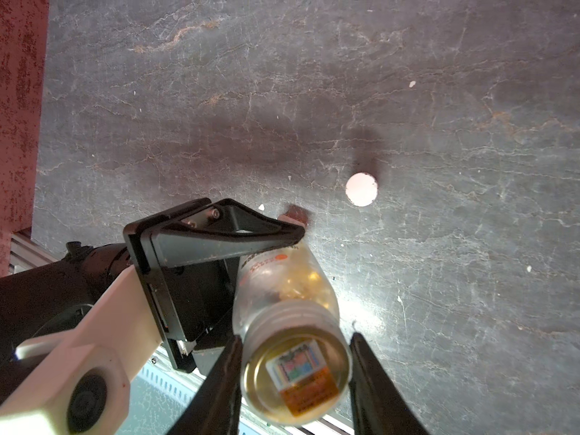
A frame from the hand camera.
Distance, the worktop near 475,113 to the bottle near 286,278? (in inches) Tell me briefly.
I get 11.6 inches.
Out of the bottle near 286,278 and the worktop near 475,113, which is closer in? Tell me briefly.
The bottle sits closer.
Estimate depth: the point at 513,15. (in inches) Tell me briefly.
That's 9.8 inches.
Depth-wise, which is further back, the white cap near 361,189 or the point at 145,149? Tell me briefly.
The more distant is the point at 145,149.
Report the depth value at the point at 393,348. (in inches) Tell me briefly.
The depth is 12.8 inches.
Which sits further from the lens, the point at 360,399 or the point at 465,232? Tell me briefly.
The point at 465,232, I'd say.
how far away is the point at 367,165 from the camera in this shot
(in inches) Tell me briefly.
That's 12.2 inches.
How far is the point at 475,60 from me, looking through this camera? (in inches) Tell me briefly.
Somewhere near 10.3 inches.
